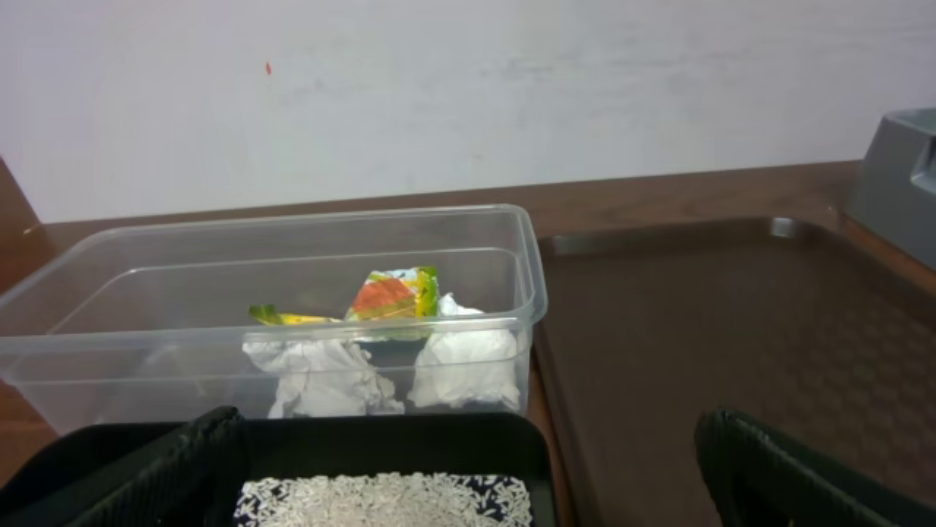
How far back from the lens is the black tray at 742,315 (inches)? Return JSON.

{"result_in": 14.5}

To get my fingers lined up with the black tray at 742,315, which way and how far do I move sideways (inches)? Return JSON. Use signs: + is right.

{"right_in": 8.3}

